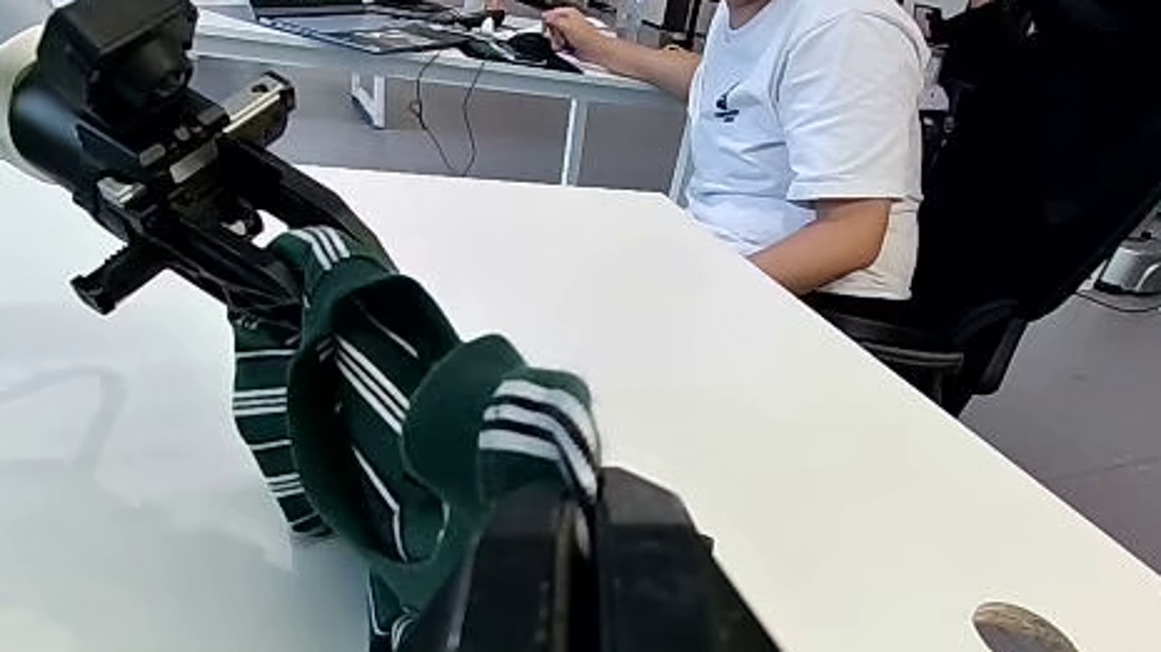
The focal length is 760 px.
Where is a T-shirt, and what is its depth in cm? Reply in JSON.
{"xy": [805, 91], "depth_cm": 97.0}
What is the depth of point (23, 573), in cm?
29.9
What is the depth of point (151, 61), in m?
0.258
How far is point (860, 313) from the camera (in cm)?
101.9
